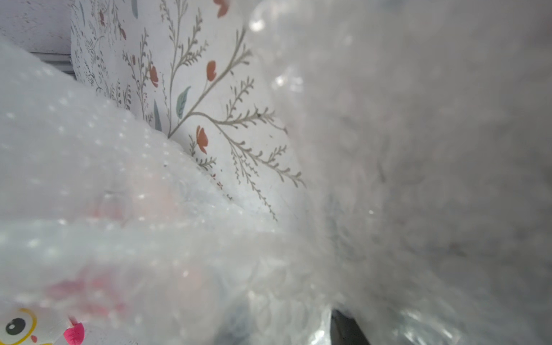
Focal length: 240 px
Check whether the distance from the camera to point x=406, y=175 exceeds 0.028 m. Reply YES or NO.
YES
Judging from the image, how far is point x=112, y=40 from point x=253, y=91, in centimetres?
about 22.4 cm
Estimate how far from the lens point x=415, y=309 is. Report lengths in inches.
about 2.8 in
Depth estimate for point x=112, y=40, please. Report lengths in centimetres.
about 24.9 cm
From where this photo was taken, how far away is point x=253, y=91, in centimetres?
about 10.6 cm
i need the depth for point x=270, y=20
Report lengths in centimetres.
about 8.9 cm
